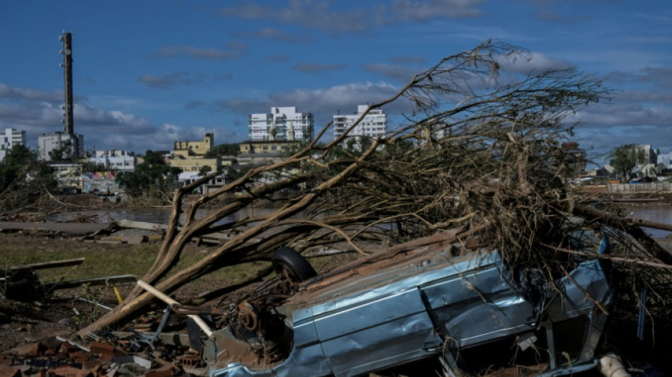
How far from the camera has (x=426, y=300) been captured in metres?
5.30

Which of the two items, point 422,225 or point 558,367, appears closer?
point 558,367

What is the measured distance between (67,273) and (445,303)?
893 centimetres

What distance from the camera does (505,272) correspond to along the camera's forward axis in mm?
5242

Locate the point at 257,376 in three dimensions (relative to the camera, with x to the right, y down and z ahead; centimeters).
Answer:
(-66, 157, 605)

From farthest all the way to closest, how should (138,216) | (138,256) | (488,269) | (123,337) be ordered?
1. (138,216)
2. (138,256)
3. (123,337)
4. (488,269)

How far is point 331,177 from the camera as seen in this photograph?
852 cm

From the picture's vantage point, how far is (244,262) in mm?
8391

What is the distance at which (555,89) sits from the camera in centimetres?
771

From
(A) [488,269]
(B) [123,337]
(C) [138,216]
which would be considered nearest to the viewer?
(A) [488,269]

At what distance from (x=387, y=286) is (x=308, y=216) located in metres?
3.39

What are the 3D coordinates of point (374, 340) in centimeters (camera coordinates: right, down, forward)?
(29, 114, 545)

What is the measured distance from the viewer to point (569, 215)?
221 inches

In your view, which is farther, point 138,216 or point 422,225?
point 138,216

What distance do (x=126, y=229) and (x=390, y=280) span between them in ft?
53.8

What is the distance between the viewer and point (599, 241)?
5680mm

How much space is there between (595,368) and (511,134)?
2.24m

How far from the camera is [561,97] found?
766 centimetres

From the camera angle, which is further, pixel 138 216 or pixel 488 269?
pixel 138 216

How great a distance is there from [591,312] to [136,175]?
57027 millimetres

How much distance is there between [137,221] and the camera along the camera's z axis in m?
20.5

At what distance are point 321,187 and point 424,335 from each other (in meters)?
3.21

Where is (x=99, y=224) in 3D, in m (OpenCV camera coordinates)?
(-7.98, 1.22, 24.45)
